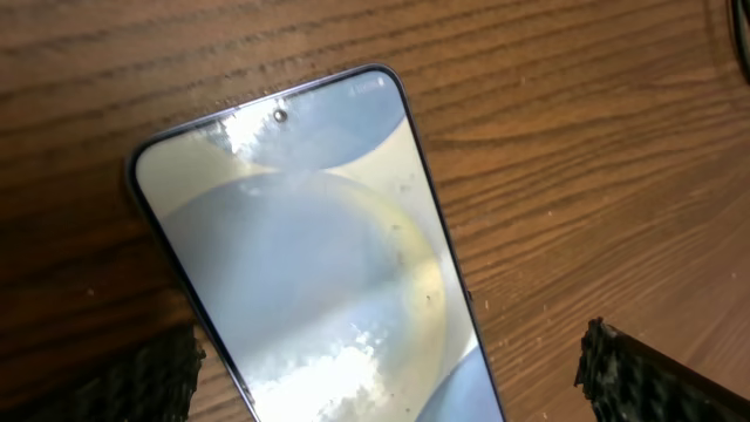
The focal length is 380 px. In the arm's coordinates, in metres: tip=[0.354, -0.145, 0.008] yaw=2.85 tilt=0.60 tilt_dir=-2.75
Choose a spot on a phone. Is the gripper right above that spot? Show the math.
Phone: pixel (283, 189)
Going straight down, the gripper lands at: (337, 315)
Error right in the picture ≈ -0.017 m
Error up in the picture ≈ 0.039 m
Picture right, in the arm's axes = (cos(yaw), sin(yaw)) = (cos(2.85), sin(2.85)) = (-0.958, 0.287)
Picture up, in the arm's axes = (-sin(yaw), cos(yaw)) = (-0.287, -0.958)
Move = error right · picture right + error up · picture up = -0.017 · (-0.958, 0.287) + 0.039 · (-0.287, -0.958) = (0.005, -0.042) m
New position = tip + move = (0.354, -0.145) + (0.005, -0.042) = (0.359, -0.187) m
Length of the move = √(0.005² + (-0.042)²) = 0.042 m
Lined up (within 0.02 m)? 0.042 ≥ 0.02, so no
